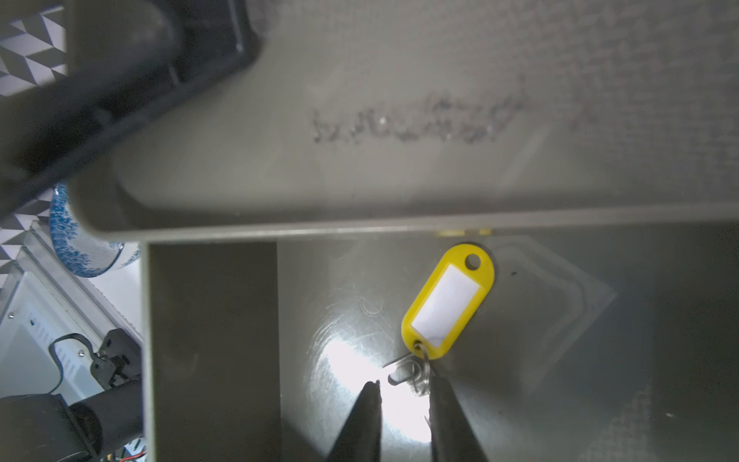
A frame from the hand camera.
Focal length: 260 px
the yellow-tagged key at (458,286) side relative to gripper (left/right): Right.
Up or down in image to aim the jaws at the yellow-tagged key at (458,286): Up.
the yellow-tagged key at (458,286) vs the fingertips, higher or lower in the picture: Higher.
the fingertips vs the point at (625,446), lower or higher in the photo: Higher.
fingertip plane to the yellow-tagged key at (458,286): 1.0 in.
